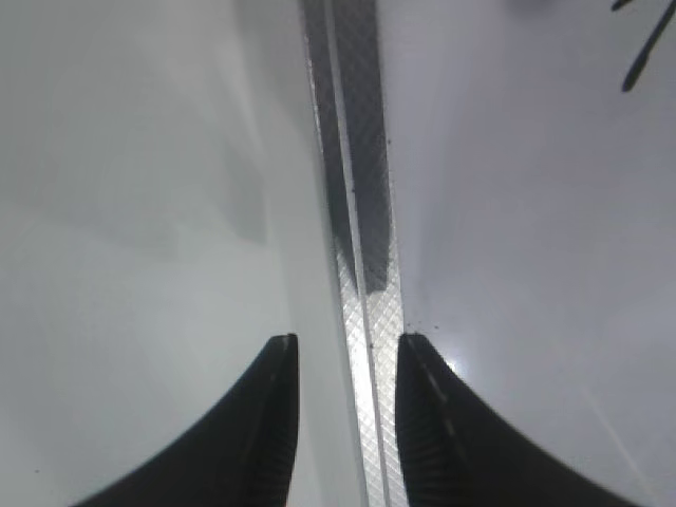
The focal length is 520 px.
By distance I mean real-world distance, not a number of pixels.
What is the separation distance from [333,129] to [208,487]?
9.5 centimetres

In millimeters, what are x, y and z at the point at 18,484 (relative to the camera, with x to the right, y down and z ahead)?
(-113, 87, 184)

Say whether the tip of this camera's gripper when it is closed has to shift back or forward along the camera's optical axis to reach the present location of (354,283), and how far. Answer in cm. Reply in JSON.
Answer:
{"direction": "forward", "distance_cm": 3.6}

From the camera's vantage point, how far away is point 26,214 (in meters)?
0.144

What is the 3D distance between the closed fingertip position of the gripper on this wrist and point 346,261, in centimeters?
4.3

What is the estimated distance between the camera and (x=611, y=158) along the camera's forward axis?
0.469 ft

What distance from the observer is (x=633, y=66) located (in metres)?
0.133

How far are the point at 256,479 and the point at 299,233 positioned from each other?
0.290 feet

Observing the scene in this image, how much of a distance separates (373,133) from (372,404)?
0.091m

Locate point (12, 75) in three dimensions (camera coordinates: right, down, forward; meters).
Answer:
(-0.081, -0.040, 0.130)

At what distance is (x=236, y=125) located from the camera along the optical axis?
13.7 cm

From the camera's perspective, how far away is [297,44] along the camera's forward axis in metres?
0.129

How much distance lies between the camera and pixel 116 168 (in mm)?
141

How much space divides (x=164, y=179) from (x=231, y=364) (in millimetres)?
64

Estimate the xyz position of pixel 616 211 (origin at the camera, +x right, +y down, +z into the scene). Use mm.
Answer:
(79, -7, 149)

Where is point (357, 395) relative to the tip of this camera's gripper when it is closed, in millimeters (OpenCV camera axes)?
(4, 18, 54)

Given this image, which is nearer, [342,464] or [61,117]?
[61,117]

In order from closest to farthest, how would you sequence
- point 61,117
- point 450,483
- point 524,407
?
point 450,483 < point 61,117 < point 524,407

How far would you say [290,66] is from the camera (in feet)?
0.430

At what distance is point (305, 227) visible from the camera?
0.488 feet

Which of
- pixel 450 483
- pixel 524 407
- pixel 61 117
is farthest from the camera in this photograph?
pixel 524 407

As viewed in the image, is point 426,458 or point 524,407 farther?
point 524,407

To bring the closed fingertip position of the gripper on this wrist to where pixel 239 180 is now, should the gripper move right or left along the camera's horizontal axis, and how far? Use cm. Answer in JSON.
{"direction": "left", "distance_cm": 3.0}

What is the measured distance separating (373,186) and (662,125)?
0.256ft

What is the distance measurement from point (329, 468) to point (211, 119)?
12.8 cm

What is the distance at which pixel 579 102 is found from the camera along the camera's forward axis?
0.137 m
